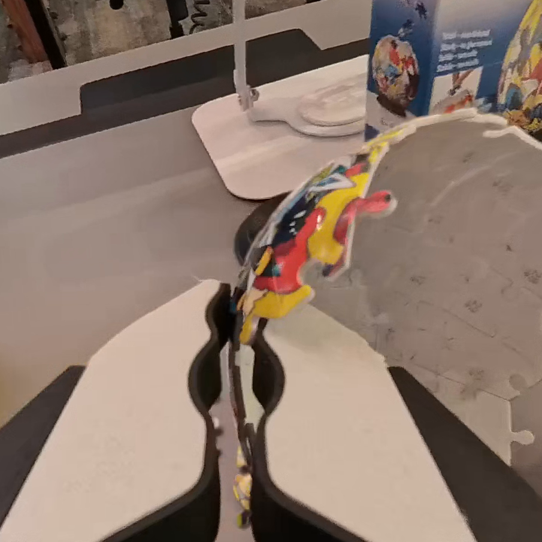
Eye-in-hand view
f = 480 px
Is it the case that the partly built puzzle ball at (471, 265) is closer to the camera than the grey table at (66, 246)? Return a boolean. True
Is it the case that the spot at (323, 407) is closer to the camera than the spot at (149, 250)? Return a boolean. True
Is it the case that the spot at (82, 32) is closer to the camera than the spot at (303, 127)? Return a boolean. False
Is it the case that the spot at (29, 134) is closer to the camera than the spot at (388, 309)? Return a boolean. False
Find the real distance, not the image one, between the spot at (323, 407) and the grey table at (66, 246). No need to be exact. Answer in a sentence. Between the spot at (323, 407) and the grey table at (66, 246), the distance is 313 millimeters.
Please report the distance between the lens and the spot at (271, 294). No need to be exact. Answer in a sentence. The spot at (271, 294) lies at roughly 103 millimeters from the camera.
